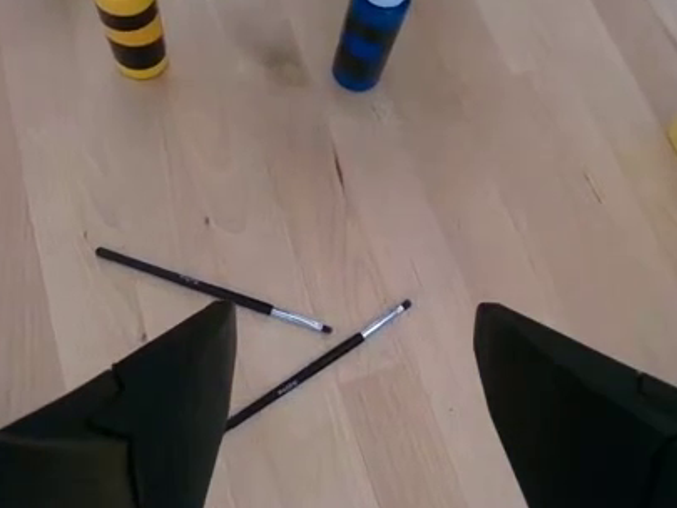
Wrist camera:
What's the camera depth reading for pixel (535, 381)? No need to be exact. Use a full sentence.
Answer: The estimated depth of pixel (535, 381) from the camera is 85 mm.
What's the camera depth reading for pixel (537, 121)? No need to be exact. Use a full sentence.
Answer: The estimated depth of pixel (537, 121) from the camera is 381 mm.
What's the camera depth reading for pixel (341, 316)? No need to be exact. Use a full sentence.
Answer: The estimated depth of pixel (341, 316) from the camera is 319 mm.
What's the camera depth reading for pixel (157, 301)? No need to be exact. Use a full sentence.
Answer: The estimated depth of pixel (157, 301) from the camera is 304 mm.
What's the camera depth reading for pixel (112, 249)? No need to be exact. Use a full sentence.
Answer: The estimated depth of pixel (112, 249) from the camera is 308 mm.
